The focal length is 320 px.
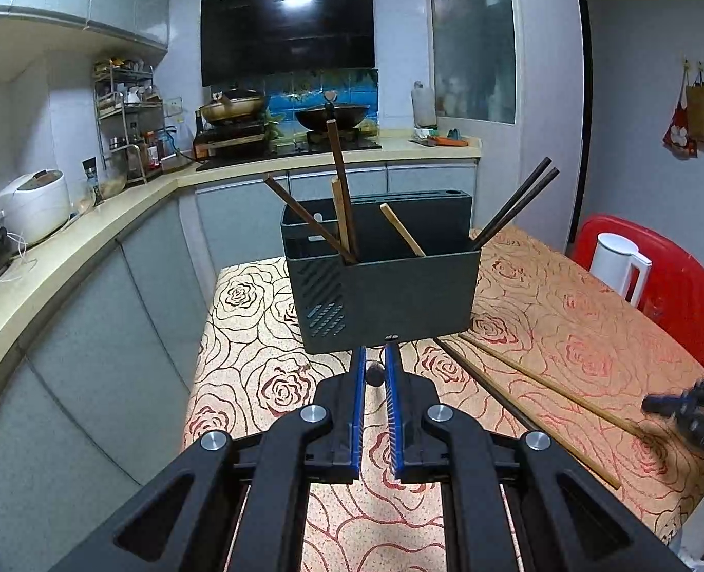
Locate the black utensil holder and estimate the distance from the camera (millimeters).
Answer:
(387,294), 337 millimeters

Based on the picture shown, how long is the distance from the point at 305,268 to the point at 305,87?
1.452 meters

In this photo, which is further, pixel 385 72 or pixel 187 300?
pixel 385 72

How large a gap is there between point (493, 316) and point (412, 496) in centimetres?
27.3

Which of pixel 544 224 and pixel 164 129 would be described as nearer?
pixel 544 224

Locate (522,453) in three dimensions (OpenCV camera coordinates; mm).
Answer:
(41, 41, 61)

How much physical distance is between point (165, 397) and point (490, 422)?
2.921 ft

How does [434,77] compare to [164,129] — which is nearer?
[164,129]

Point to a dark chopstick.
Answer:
[374, 377]

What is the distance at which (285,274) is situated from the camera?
54.0 centimetres

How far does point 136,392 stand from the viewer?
63.7 cm

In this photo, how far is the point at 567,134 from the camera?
834 mm

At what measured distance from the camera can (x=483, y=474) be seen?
2.17 inches

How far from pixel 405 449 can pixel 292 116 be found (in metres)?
1.669

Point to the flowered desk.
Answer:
(269, 387)

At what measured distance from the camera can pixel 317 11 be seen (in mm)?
1056

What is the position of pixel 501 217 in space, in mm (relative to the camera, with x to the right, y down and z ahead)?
(159, -72, 305)

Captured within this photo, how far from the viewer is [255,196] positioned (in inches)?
42.95

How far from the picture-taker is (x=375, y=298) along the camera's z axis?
337mm

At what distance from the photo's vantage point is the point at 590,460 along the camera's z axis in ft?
0.643
